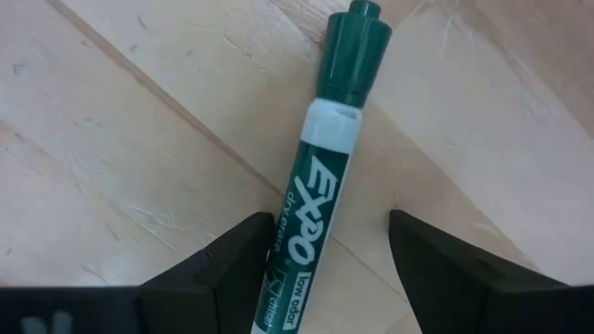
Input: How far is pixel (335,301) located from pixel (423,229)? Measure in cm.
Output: Roughly 4.2 centimeters
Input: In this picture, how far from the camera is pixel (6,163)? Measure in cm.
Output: Roughly 9.1 centimeters
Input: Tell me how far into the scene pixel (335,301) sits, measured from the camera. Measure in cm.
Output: Roughly 10.6 centimeters
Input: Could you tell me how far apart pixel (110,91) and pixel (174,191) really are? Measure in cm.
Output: Roughly 3.4 centimeters
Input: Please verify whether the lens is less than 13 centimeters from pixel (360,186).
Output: Yes
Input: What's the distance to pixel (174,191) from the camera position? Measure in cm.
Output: Roughly 9.5 centimeters
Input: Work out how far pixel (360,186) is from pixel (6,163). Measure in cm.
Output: Roughly 10.9 centimeters
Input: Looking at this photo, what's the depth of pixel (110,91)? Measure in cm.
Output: Roughly 8.7 centimeters
